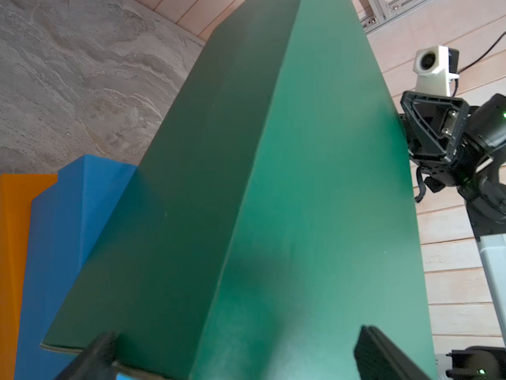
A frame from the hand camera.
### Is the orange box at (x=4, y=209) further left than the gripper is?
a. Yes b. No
a. Yes

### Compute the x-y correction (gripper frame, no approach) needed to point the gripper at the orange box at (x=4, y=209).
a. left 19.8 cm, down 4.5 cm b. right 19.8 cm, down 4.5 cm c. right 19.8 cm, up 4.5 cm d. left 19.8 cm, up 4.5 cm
a. left 19.8 cm, down 4.5 cm

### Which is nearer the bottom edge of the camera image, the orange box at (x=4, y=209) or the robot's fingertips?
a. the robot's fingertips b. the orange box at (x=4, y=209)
a. the robot's fingertips

